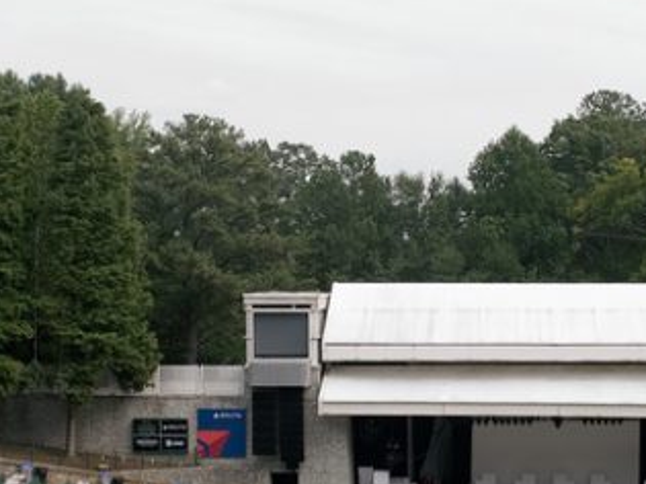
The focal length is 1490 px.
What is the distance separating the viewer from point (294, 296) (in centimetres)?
4052

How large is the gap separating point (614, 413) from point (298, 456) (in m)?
8.58

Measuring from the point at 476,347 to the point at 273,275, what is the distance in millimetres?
14080

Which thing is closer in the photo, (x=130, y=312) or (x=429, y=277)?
(x=130, y=312)

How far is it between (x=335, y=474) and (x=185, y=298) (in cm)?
1359

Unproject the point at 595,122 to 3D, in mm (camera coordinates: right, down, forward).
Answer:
(14050, -6164, 76714)

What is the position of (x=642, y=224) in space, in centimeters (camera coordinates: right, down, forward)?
(1415, -77, 6565)

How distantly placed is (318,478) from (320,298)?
4.95m

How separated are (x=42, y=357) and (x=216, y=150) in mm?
13942

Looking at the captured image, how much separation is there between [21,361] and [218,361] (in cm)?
1194

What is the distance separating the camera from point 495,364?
134 ft

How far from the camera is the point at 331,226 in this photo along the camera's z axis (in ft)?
219

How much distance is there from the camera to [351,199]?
223 ft

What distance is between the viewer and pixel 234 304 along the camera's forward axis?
5253cm

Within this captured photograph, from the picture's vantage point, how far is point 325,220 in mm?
68014

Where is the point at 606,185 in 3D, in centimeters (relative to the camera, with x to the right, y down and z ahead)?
(1204, -239, 6323)

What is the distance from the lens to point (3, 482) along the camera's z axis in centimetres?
3453

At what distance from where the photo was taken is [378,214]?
68.8m

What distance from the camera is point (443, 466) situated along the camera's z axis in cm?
4413

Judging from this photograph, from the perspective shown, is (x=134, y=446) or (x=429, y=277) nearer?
(x=134, y=446)

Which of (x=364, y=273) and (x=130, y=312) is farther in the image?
(x=364, y=273)
